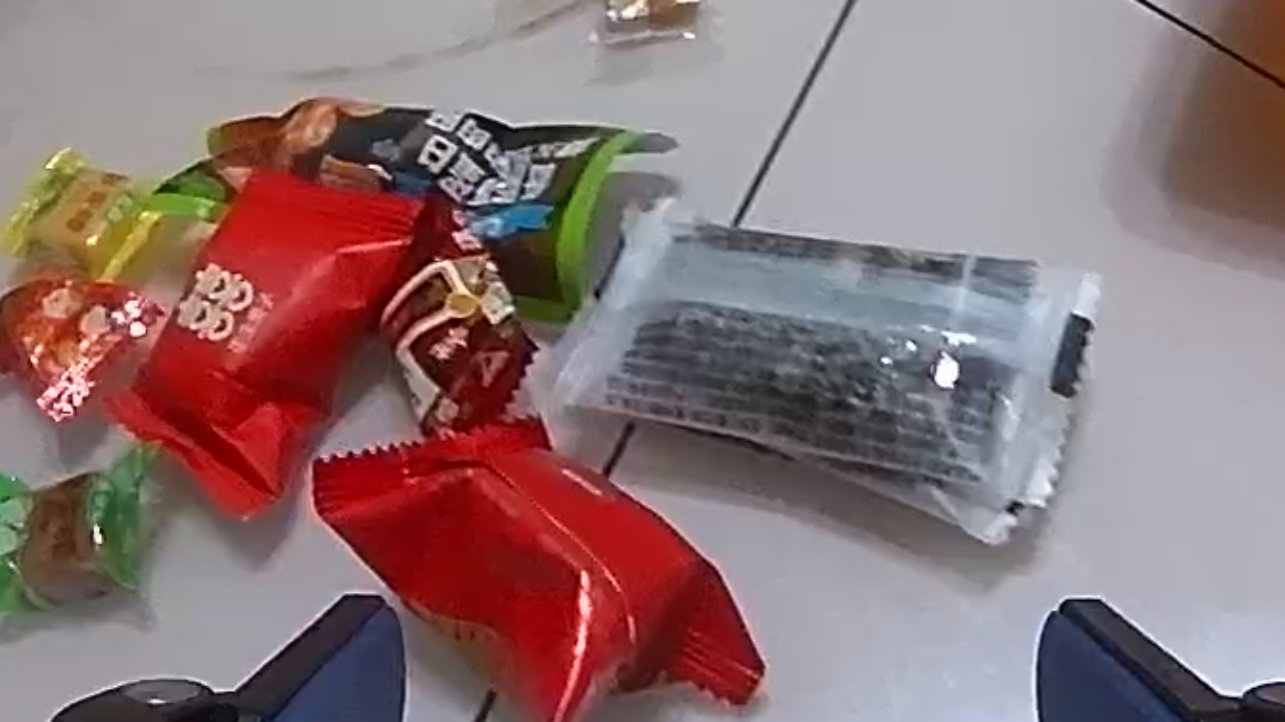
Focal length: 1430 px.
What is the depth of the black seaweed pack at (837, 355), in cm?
25.0
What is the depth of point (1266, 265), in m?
0.26
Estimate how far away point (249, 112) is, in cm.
34.4
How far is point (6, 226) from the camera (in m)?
0.32
